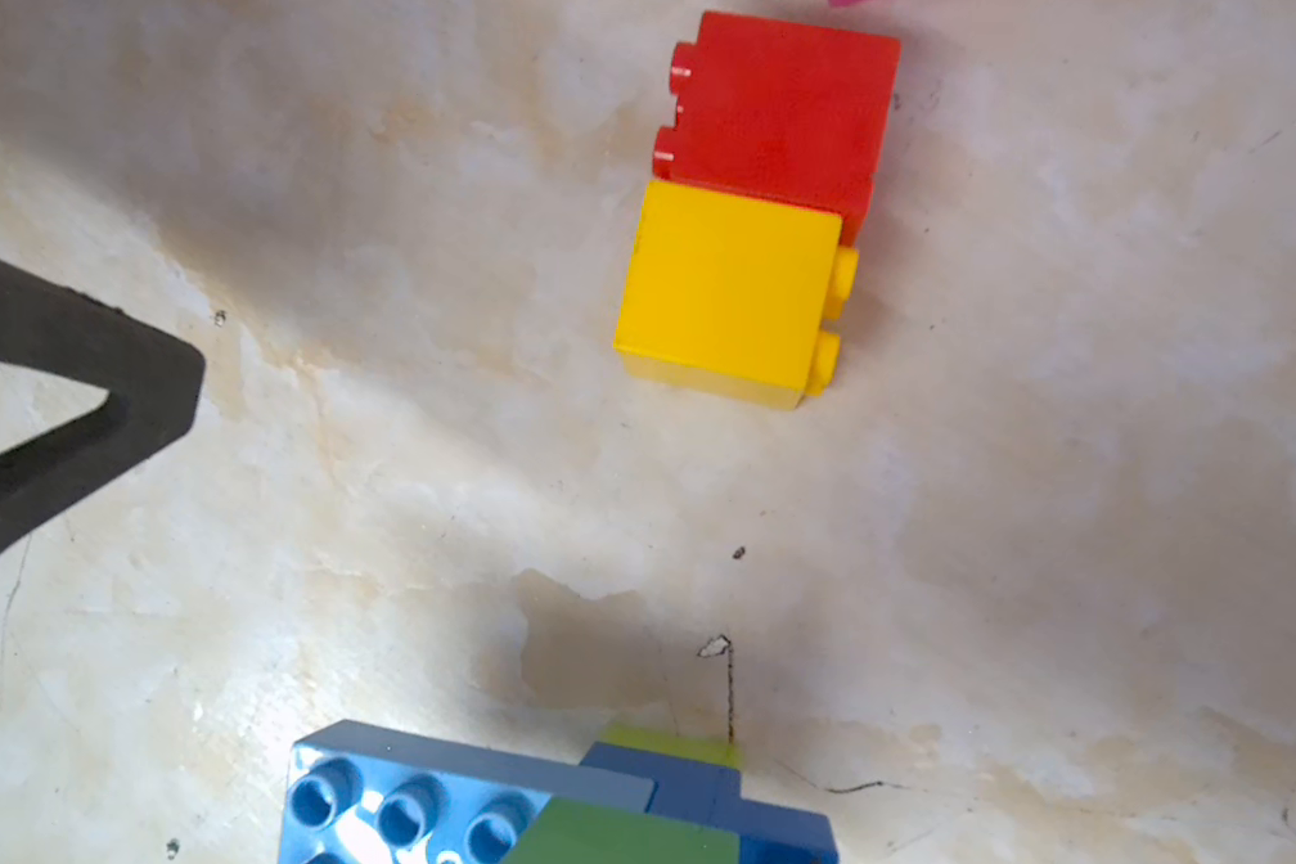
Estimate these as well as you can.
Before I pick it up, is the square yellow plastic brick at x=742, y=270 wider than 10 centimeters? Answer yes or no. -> no
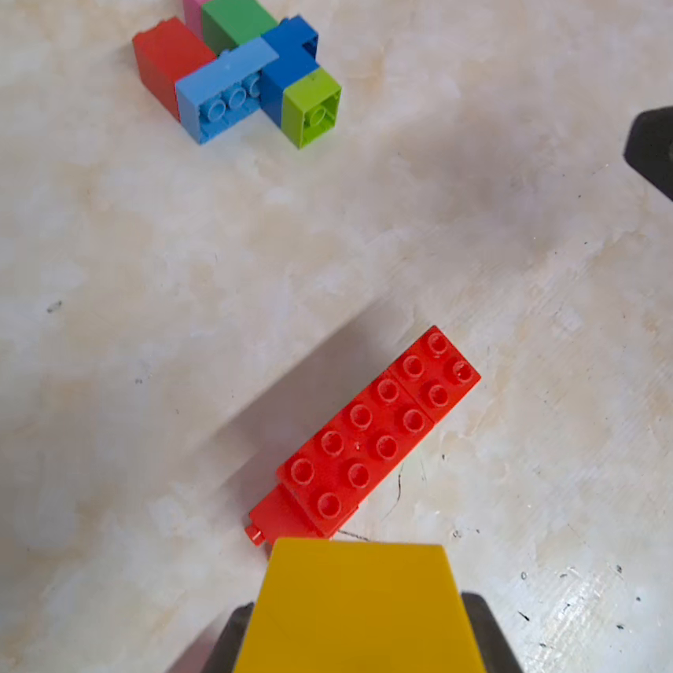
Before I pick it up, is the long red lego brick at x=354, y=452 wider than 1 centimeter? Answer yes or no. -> yes
